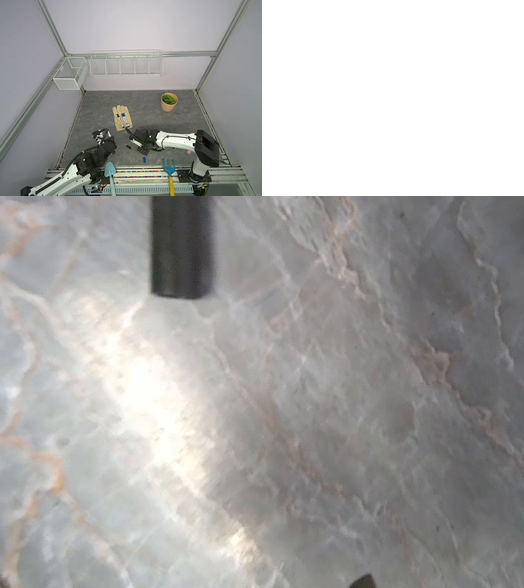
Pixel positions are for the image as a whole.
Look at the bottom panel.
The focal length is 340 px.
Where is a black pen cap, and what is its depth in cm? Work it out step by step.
Location: (181, 221)
Opposite edges: (151, 221), (202, 221)
Size in the image = 202 - 151 = 51 px
Real size ≈ 1.4 cm
Distance from the camera = focal length · real size / size in the image = 340 · 1.4 / 51 = 9.3 cm
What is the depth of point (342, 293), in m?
0.10
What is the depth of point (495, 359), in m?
0.11
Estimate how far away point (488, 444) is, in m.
0.12
